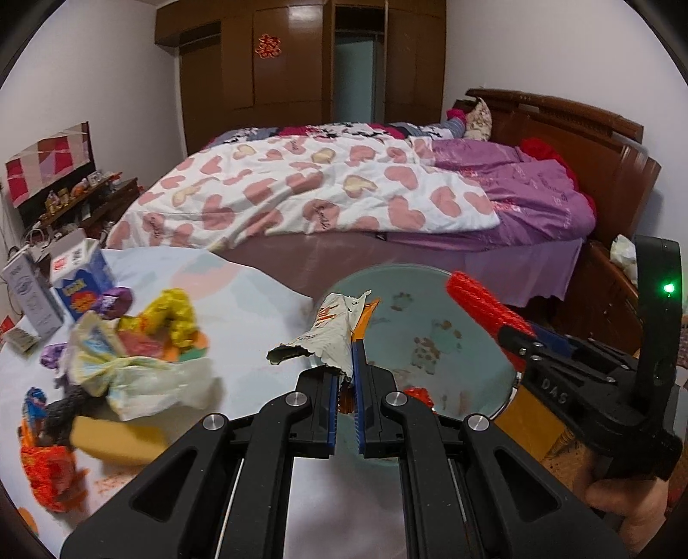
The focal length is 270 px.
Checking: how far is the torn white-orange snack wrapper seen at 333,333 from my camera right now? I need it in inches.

4.7 in

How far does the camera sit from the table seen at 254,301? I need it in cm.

25.6 cm

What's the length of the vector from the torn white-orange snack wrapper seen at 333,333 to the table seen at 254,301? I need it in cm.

16.1 cm

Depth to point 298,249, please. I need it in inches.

28.8 in

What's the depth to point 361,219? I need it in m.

0.718 m

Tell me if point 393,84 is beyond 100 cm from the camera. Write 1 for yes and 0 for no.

1

